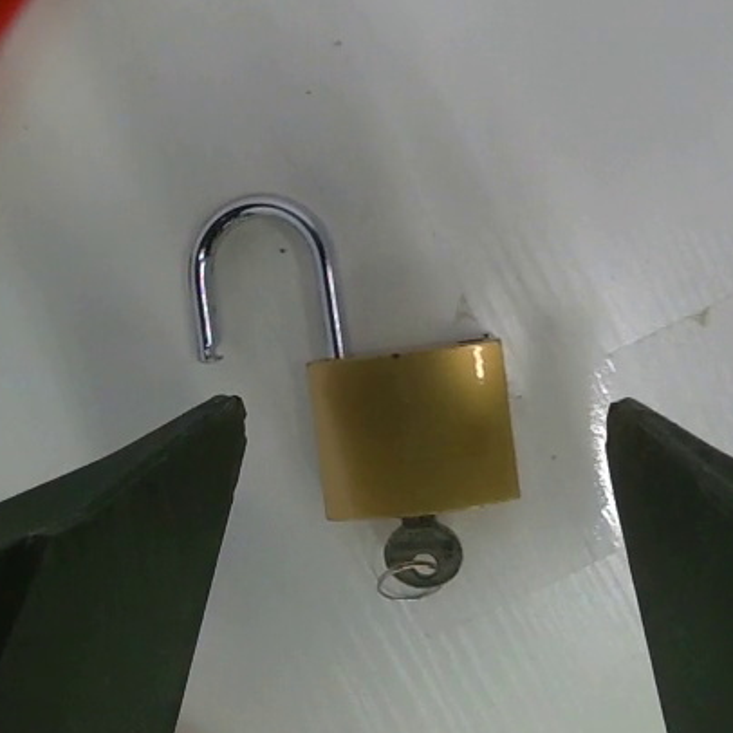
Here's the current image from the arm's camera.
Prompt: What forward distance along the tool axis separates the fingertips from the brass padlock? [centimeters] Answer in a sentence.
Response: The approach depth from the fingertips to the brass padlock is about 0.7 centimetres.

